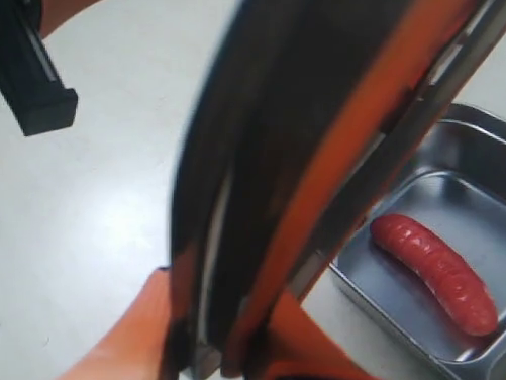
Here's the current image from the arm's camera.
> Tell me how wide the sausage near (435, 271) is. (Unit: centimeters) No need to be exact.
3 centimeters
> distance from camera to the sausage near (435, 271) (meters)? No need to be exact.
0.31 meters
